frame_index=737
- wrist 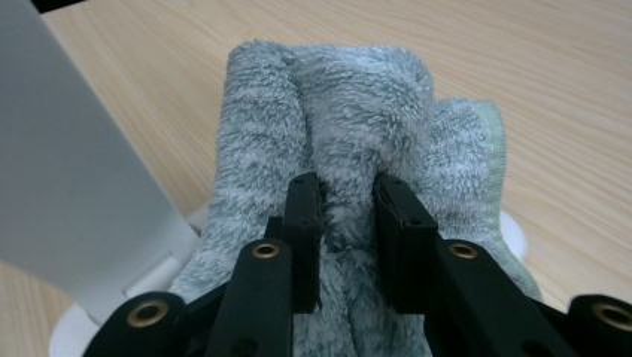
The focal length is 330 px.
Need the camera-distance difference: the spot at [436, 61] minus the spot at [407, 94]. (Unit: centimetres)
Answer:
14.0 cm
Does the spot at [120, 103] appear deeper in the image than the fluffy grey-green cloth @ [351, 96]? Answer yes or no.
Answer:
yes
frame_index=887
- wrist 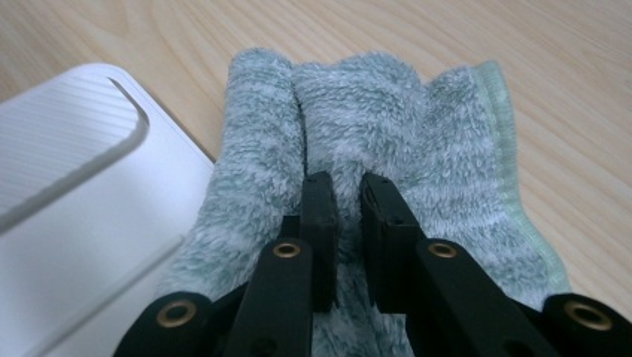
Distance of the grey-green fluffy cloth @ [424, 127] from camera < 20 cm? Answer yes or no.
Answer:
yes
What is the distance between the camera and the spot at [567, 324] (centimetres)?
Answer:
5.1 cm
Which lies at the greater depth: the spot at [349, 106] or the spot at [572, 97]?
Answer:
the spot at [572, 97]
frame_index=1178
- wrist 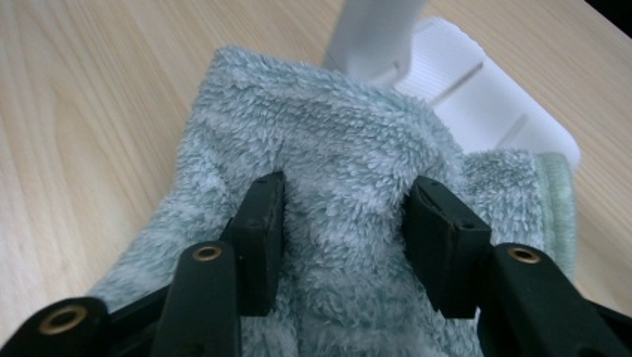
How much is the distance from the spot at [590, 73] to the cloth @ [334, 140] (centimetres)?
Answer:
31.1 cm
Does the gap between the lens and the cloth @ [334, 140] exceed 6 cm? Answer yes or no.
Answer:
yes
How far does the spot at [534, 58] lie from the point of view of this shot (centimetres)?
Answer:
26.0 cm
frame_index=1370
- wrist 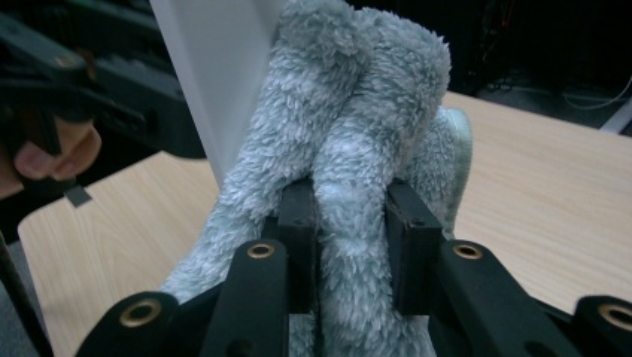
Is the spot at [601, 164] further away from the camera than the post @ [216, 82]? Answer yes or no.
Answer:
yes
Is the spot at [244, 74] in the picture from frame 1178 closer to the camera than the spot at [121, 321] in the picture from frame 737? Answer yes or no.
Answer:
no
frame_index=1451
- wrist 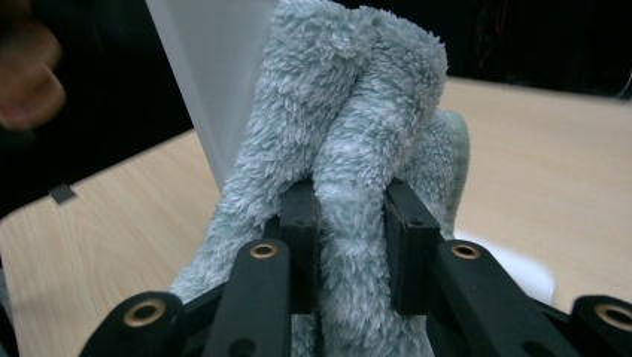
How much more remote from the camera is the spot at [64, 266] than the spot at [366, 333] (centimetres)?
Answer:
20.9 cm
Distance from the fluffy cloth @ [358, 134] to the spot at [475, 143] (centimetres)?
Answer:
30.8 cm
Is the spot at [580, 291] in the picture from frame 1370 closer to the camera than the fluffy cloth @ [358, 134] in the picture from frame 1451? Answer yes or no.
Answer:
no
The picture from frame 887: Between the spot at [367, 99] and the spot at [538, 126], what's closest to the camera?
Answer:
the spot at [367, 99]
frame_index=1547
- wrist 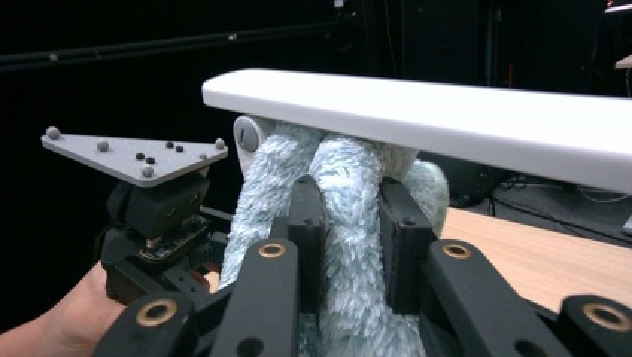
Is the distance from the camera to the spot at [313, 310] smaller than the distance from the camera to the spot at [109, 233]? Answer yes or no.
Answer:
yes
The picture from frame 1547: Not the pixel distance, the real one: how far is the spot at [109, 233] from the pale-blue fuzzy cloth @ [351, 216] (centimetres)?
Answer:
16.7 cm
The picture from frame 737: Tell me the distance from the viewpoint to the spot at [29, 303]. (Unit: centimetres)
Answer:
14.5 cm
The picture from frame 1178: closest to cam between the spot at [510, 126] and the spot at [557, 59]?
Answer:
the spot at [510, 126]
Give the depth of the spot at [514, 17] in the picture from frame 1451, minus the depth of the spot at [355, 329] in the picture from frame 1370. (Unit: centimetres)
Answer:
169.1 cm
